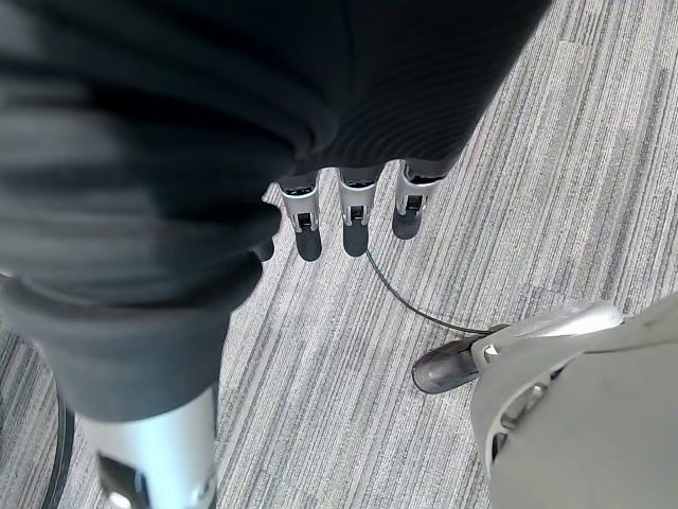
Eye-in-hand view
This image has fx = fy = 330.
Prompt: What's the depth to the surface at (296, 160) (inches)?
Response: Around 3.1 in.

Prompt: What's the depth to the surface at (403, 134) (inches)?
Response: Around 3.3 in.

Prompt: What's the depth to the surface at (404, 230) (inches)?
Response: Around 7.9 in.

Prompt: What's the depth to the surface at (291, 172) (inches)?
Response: Around 3.4 in.

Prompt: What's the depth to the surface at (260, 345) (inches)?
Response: Around 24.8 in.

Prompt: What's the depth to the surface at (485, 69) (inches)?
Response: Around 2.6 in.

